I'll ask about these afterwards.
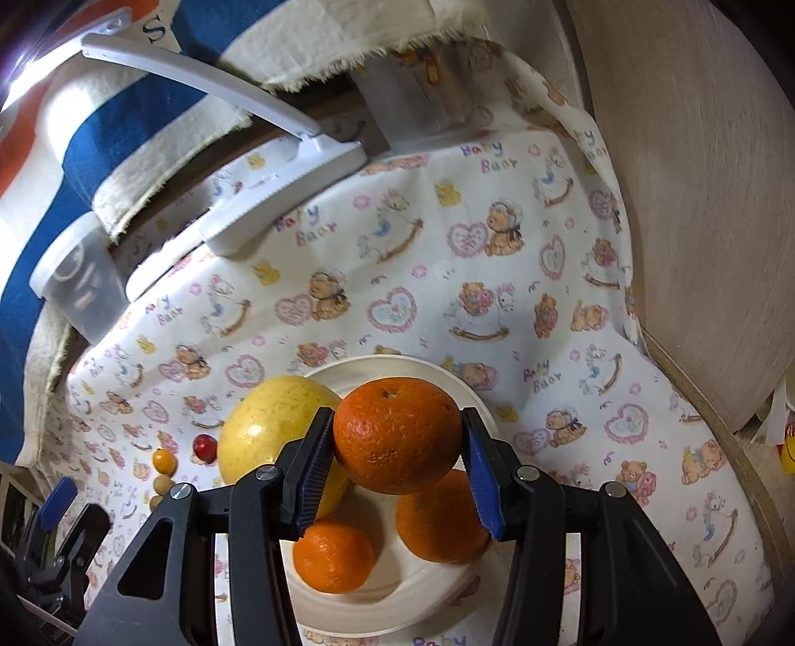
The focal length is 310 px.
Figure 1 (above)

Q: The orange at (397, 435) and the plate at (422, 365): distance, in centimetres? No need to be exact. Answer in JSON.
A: {"value_cm": 12}
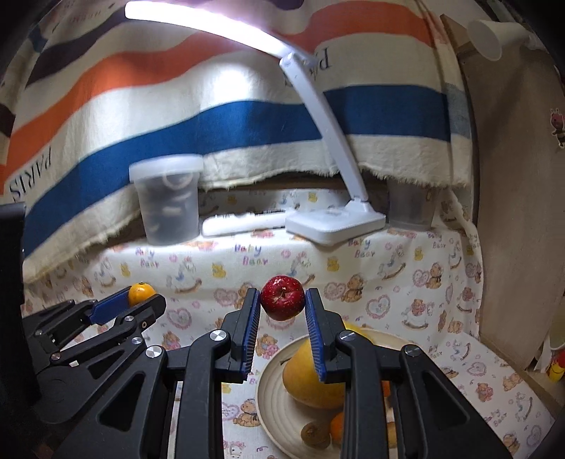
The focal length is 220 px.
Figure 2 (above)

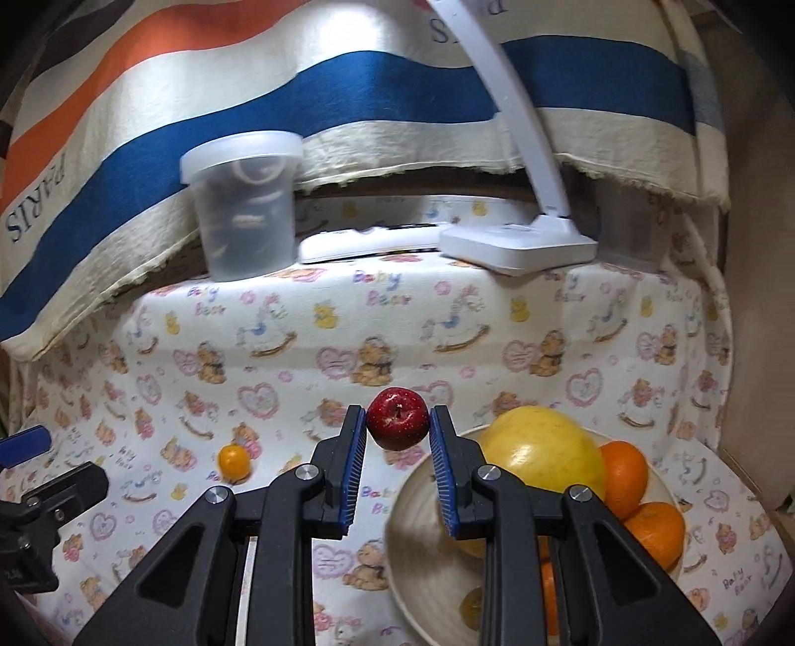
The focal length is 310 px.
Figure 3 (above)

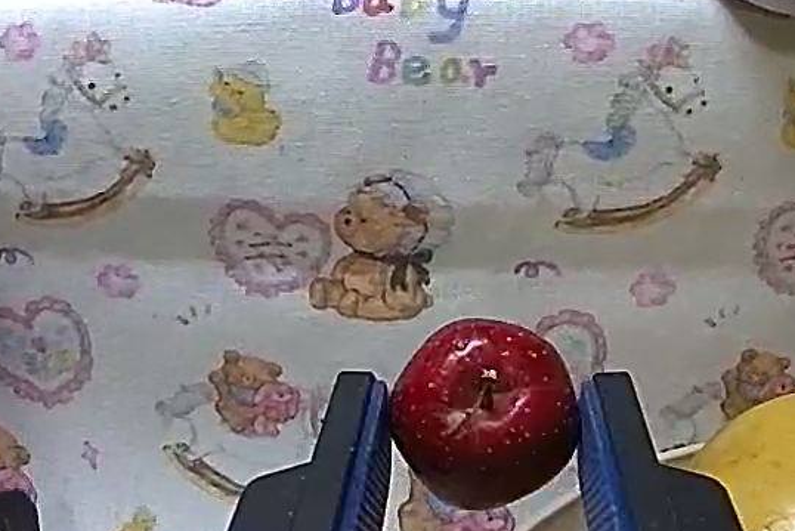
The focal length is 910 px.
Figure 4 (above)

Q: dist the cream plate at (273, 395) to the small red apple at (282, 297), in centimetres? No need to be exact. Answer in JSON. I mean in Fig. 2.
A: {"value_cm": 15}
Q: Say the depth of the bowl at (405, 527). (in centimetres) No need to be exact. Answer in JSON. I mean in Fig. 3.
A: {"value_cm": 16}
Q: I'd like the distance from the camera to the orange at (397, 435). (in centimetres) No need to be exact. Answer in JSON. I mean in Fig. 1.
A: {"value_cm": 9}
